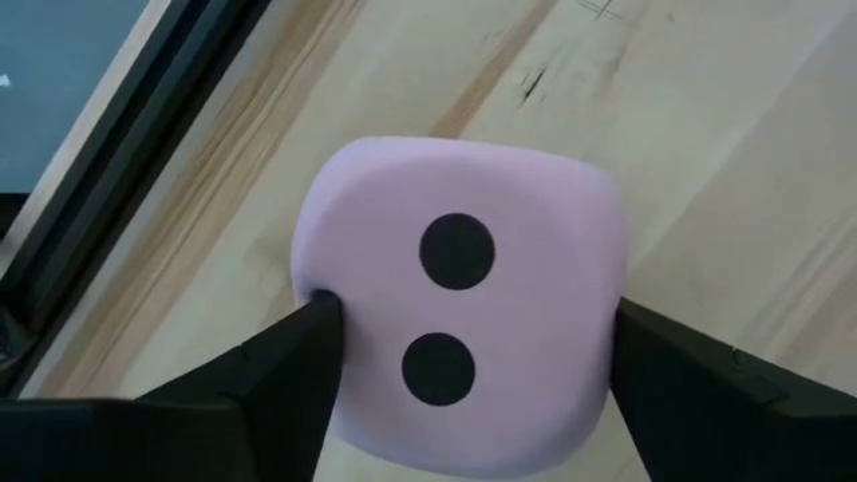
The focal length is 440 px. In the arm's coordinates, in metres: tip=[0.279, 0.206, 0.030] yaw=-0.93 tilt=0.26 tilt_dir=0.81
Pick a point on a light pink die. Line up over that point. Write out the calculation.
Light pink die: at (455, 322)
Spot straight below the gripper: (471, 320)
Error right in the image ≈ -0.004 m
Error up in the image ≈ 0.004 m
Image right, in the arm's axes = (cos(yaw), sin(yaw)) = (cos(-0.93), sin(-0.93)) = (0.598, -0.802)
Image up, in the arm's axes = (-sin(yaw), cos(yaw)) = (0.802, 0.598)
Move = error right × image right + error up × image up = -0.004 × (0.598, -0.802) + 0.004 × (0.802, 0.598) = (0.001, 0.006) m
Goal = tip + move = (0.279, 0.206) + (0.001, 0.006) = (0.280, 0.212) m
Distance to move = √(0.001² + 0.006²) = 0.006 m
Lined up already (within 0.02 m)? 0.006 < 0.02, so yes
